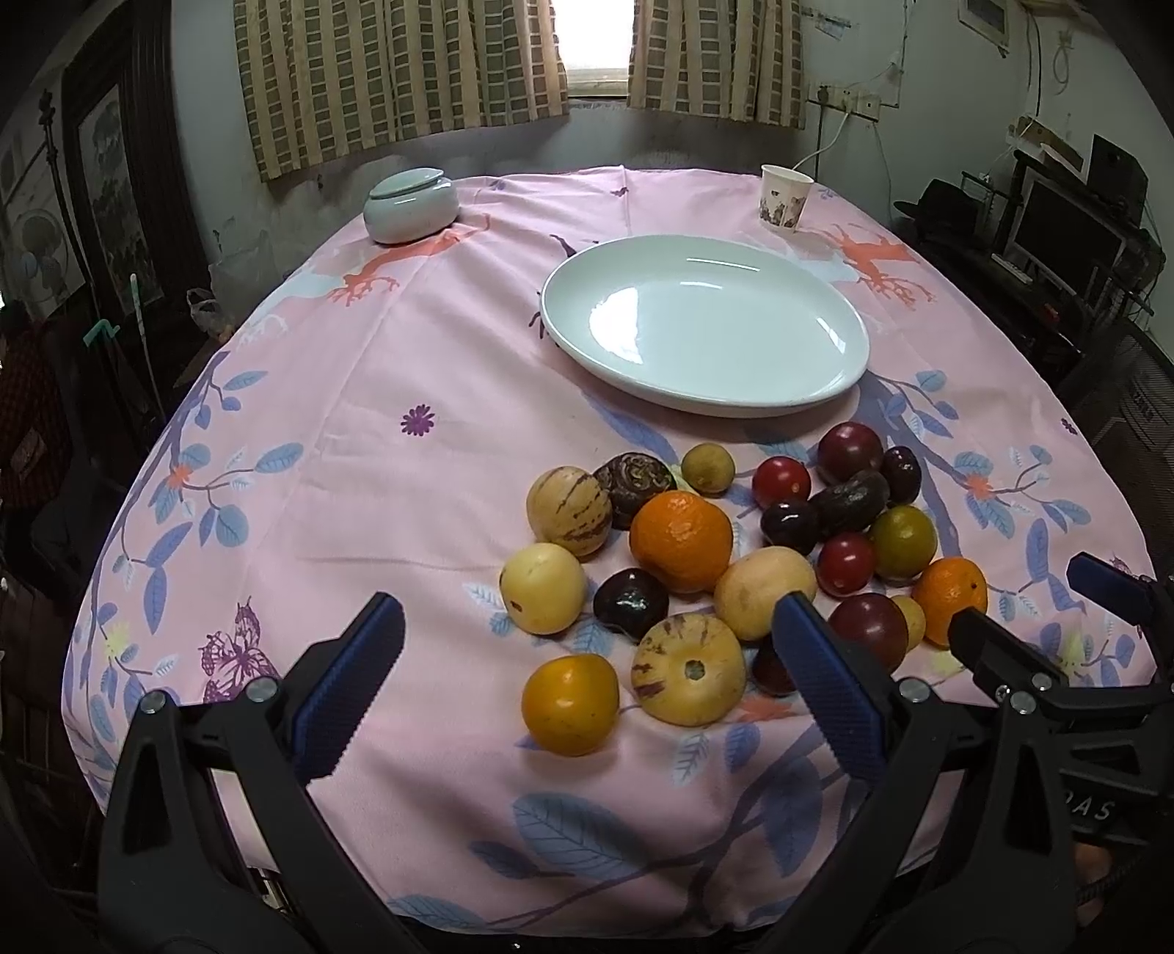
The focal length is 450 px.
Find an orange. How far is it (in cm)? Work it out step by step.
Position in the image: (682, 538)
Opposite edges: (637, 512), (725, 568)
Size in pixels = √((725 - 637)² + (568 - 512)²) = 104 px
True size ≈ 4.6 cm
Depth = focal length × true size / size in pixels = 450 × 4.6 / 104 = 19.9 cm
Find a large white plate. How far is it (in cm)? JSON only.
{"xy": [703, 326], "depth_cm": 34.1}
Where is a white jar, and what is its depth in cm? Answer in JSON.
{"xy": [413, 203], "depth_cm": 48.9}
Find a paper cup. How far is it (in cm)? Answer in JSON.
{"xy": [784, 187], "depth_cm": 45.3}
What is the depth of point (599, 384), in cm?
30.0
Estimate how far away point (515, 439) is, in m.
0.273
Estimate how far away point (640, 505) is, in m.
0.217
